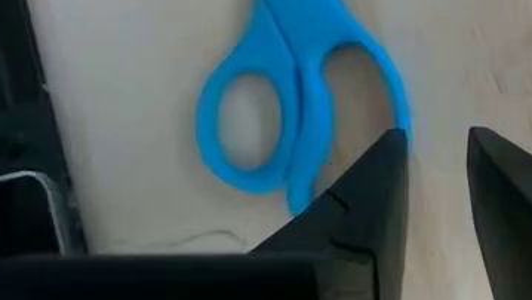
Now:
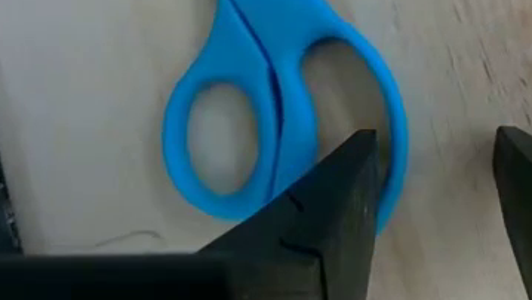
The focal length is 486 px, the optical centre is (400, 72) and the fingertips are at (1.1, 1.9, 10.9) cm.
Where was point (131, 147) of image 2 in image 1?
[169, 129]
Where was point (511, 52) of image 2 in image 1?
[519, 65]
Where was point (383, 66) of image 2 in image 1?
[396, 71]
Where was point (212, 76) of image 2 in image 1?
[245, 70]
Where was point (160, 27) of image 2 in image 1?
[201, 26]
